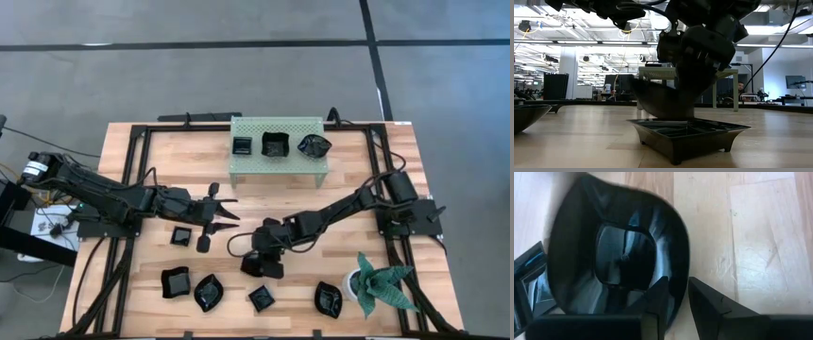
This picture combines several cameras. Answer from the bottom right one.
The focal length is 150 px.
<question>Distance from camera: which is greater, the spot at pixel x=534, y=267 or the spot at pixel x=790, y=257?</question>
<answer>The spot at pixel x=534, y=267</answer>
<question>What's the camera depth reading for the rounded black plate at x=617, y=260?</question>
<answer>4.6 inches</answer>
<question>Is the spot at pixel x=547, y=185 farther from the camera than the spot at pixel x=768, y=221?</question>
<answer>Yep</answer>
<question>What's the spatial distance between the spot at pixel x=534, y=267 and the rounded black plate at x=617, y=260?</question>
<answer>3.4 inches</answer>
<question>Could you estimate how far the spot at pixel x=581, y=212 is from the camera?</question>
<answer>5.0 inches</answer>
